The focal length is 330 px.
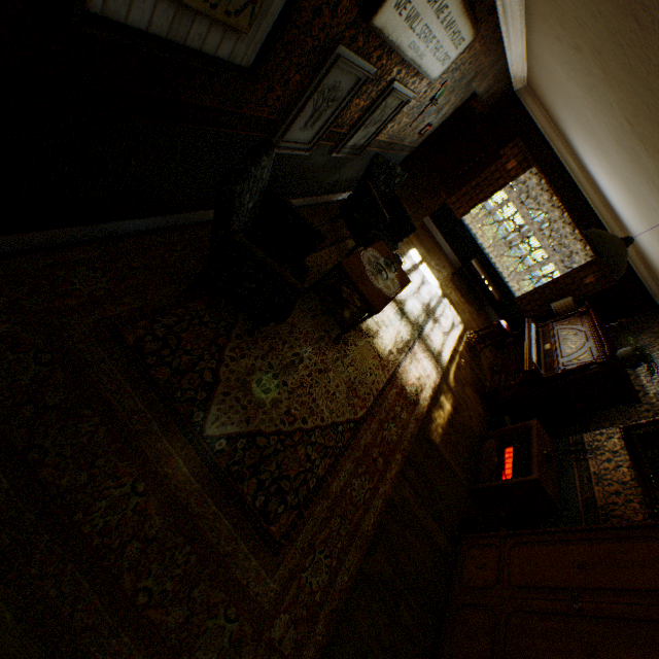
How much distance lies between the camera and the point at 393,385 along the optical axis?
4363mm

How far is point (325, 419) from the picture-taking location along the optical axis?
3.29 meters

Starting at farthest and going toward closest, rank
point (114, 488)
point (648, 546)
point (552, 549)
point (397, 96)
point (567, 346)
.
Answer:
point (567, 346)
point (397, 96)
point (552, 549)
point (648, 546)
point (114, 488)

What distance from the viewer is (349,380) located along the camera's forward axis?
380cm

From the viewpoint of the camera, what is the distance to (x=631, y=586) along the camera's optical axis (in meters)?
2.47

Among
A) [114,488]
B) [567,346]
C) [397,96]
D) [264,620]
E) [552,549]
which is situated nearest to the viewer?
[114,488]

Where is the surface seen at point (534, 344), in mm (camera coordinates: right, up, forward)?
(4057, -295, 6508)

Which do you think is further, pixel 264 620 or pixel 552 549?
pixel 552 549

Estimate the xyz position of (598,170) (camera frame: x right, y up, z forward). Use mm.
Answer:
(4332, 2559, 5301)

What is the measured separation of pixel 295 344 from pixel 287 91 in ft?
7.21

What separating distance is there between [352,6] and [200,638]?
404 centimetres

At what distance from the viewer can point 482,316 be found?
8516mm

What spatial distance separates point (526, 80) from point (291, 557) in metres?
8.62

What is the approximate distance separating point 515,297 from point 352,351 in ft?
21.2

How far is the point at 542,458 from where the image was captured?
4336mm

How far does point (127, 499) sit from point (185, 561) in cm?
52

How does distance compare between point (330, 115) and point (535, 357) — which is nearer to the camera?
point (330, 115)

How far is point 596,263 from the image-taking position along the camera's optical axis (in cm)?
733

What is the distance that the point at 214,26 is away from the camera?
163 cm

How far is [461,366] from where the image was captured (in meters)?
6.22

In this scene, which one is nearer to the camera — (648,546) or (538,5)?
(648,546)

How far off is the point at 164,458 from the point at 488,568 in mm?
3267

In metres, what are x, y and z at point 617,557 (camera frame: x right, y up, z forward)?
(2.35, -1.86, 2.69)
